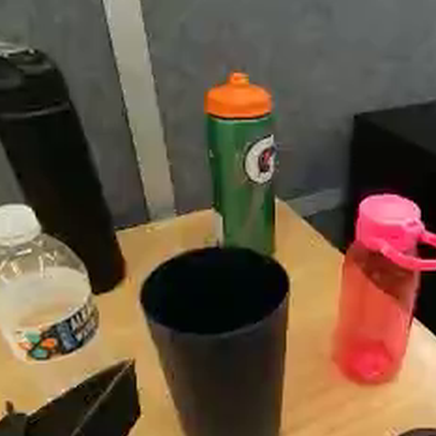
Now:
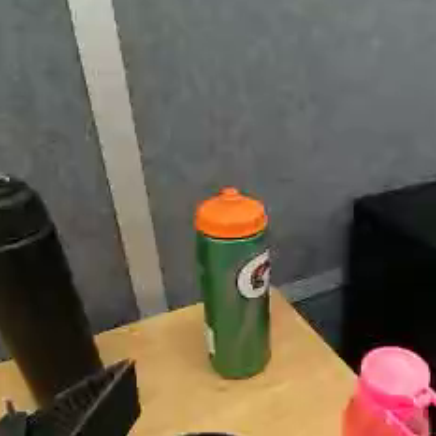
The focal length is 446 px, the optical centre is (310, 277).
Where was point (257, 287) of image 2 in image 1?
[263, 171]
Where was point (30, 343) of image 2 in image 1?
[59, 216]
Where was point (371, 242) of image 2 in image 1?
[371, 155]
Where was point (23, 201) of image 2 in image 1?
[47, 69]
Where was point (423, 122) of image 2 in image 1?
[423, 38]
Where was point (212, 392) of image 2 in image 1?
hidden
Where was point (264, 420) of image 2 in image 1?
hidden
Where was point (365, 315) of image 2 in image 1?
hidden
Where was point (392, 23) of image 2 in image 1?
out of view
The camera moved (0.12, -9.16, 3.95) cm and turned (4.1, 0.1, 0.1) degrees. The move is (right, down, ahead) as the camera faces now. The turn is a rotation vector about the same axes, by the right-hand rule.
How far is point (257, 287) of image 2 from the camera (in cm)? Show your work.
In image 1: (263, 171)
Lens distortion: small
Without the rotation = (263, 171) rotated by (-4.1, -0.1, -0.1) degrees = (263, 204)
Shift in y = 204 - 287 = -83 px
Pixels from centre = 204 - 277 = -73 px
Depth = (focal length * move down - pixels from centre * move ahead) / shift = (446 * (-9.16) - (-73) * 3.95) / (-83) = (-4085.36 - (-288.35)) / (-83) = -3797.01 / (-83) = 45.7 cm
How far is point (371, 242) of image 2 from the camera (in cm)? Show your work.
In image 1: (371, 155)
Lens distortion: small
Without the rotation = (371, 155) rotated by (-4.1, -0.1, -0.1) degrees = (369, 189)
Shift in y = 189 - 242 = -53 px
Pixels from centre = 189 - 277 = -88 px
Depth = (focal length * move down - pixels from centre * move ahead) / shift = (446 * (-9.16) - (-88) * 3.95) / (-53) = (-4085.36 - (-347.6)) / (-53) = -3737.76 / (-53) = 70.5 cm
